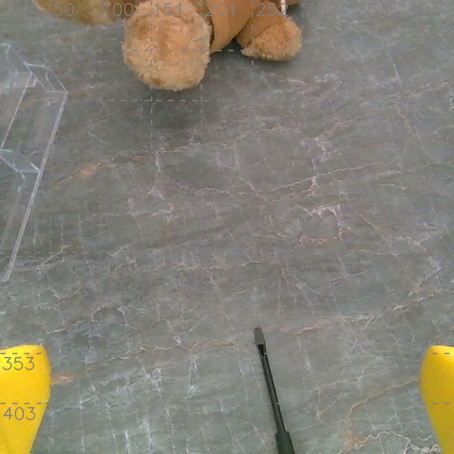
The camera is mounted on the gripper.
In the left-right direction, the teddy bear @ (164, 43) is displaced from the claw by 5 centimeters to the left.
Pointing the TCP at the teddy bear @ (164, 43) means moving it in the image up.
